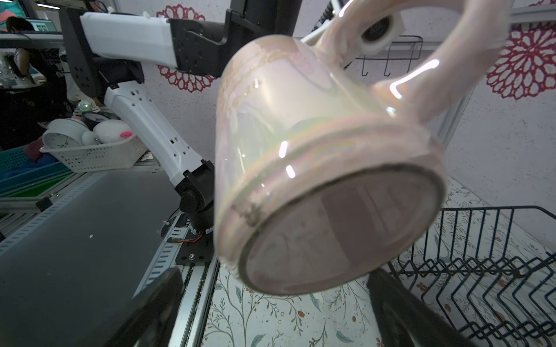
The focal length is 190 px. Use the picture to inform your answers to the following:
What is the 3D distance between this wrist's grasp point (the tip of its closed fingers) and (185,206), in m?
0.351

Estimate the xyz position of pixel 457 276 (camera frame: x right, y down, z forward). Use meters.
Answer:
(0.345, 0.192, 0.370)

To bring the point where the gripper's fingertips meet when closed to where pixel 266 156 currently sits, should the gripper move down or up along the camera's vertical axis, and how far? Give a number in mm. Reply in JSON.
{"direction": "up", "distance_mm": 54}

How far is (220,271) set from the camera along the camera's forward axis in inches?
14.82

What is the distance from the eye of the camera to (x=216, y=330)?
0.299 m

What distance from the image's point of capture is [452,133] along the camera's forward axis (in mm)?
676

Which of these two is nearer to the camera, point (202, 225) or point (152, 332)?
point (152, 332)

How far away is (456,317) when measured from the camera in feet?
1.026

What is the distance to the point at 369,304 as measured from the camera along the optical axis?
328mm

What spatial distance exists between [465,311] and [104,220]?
0.769 metres

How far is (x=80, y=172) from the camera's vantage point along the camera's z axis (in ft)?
2.159

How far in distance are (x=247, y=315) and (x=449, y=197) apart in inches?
24.31

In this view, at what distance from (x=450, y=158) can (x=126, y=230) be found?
1.016 meters

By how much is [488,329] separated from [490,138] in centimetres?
50.5

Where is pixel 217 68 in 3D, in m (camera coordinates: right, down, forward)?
(-0.071, -0.113, 0.232)

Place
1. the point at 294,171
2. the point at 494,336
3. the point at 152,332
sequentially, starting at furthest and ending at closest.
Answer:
the point at 494,336, the point at 152,332, the point at 294,171

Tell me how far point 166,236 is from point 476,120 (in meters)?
0.931

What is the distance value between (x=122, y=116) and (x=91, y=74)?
0.224 feet

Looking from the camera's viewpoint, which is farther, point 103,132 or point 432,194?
point 103,132

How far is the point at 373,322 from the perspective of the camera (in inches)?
12.10

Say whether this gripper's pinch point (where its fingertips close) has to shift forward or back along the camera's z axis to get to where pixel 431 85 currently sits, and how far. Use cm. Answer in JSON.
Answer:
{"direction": "back", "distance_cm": 3.3}

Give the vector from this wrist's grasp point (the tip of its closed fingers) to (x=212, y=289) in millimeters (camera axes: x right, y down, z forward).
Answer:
(-114, 154, 255)

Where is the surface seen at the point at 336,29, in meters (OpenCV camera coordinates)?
(0.033, -0.071, 0.105)

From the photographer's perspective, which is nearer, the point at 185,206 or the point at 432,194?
the point at 432,194

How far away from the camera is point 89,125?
66.0 cm

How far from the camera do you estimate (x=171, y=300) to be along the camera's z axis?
0.087 meters

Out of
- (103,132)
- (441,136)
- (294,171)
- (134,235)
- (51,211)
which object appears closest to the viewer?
(294,171)
